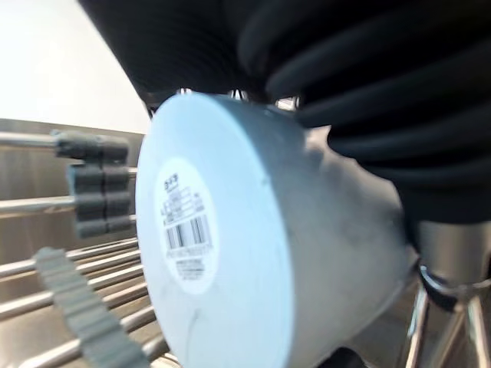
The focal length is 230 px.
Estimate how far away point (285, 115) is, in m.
0.07
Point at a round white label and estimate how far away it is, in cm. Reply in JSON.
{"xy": [185, 208], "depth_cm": 7.1}
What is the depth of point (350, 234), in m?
0.06
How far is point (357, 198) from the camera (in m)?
0.07
